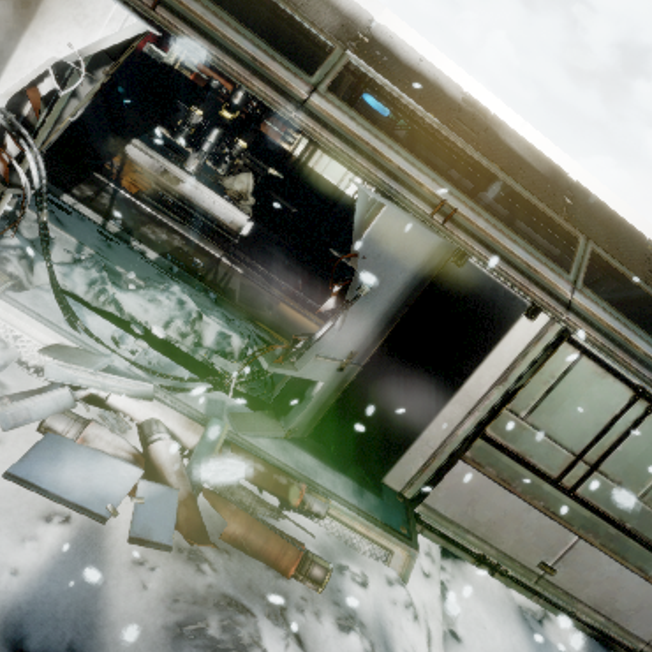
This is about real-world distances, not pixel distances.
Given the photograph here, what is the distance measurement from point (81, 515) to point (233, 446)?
4.62 feet

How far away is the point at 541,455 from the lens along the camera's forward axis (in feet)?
20.7

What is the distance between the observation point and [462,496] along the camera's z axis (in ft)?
21.5

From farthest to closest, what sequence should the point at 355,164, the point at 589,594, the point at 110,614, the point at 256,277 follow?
the point at 256,277 > the point at 589,594 > the point at 355,164 > the point at 110,614

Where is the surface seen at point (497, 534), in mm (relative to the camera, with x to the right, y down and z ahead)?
(2029, 2402, 6726)

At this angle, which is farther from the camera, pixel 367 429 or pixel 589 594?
pixel 589 594

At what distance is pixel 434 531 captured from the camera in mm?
6743

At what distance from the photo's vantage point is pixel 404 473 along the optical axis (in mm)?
6648

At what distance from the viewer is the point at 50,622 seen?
12.5 ft

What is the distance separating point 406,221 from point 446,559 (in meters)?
4.08

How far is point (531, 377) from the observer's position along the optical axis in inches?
236

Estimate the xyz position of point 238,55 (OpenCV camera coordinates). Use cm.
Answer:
(-84, -265, 534)

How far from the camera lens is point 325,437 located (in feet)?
21.4

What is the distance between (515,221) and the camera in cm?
1448

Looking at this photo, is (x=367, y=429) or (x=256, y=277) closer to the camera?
(x=367, y=429)

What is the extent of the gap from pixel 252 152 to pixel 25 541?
10.8m

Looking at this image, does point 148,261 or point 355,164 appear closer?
point 355,164

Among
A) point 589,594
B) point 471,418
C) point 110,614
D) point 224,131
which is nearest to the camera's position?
point 110,614

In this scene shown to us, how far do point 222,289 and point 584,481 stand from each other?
19.7ft

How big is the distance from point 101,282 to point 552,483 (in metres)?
5.42

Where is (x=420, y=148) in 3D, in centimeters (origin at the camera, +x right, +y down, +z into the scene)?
(247, -463, 1409)

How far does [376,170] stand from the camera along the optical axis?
559 centimetres

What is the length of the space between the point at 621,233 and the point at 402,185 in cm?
418
